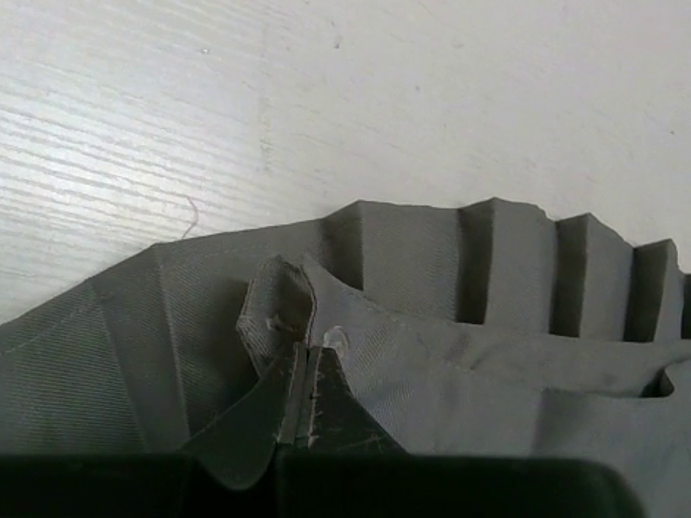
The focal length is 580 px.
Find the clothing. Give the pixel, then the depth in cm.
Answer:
(489, 363), 25.7 cm

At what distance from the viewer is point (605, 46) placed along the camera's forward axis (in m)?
0.345

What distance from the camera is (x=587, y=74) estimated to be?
1.095 feet

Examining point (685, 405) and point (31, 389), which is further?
point (685, 405)

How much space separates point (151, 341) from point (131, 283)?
0.062ft

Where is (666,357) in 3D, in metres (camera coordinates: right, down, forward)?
(0.187, 0.057, 0.334)

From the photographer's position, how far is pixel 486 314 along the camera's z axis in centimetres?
25.3

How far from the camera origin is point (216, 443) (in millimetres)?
82

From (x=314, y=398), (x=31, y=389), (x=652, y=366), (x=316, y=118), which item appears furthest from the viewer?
(x=652, y=366)

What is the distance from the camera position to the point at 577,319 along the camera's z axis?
0.290 meters

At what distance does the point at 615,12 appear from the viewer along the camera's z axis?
35.4 cm

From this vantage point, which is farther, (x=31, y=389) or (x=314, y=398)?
(x=31, y=389)

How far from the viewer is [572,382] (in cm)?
28.8

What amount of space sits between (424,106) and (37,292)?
0.177 metres

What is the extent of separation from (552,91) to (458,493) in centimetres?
31.8

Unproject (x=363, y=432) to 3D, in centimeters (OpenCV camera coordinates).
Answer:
(0.3, 2.7, 8.8)

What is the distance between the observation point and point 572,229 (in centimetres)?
29.9

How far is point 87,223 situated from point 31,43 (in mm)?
57
